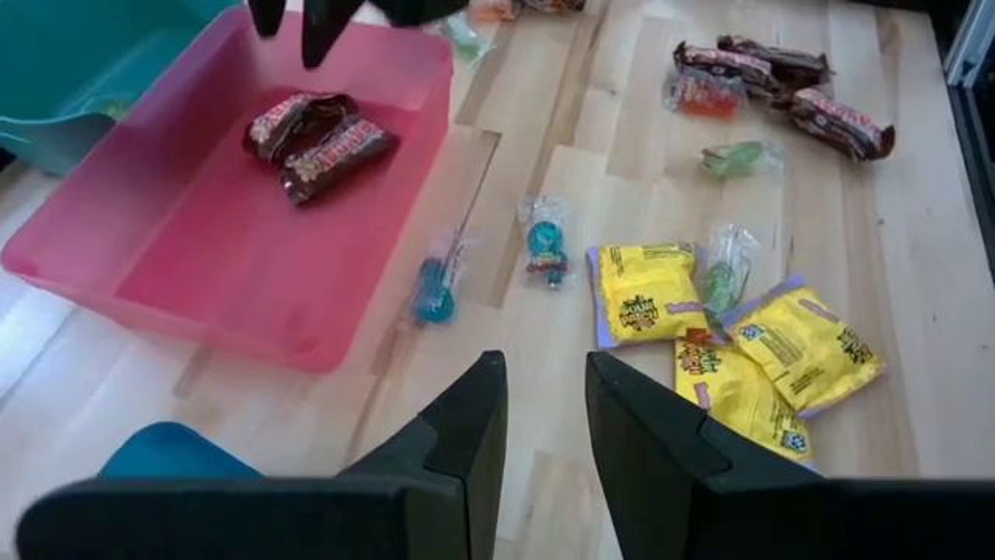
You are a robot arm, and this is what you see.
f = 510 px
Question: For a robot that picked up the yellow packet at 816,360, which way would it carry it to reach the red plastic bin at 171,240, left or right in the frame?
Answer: left

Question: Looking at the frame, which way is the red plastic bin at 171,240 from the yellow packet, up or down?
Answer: up

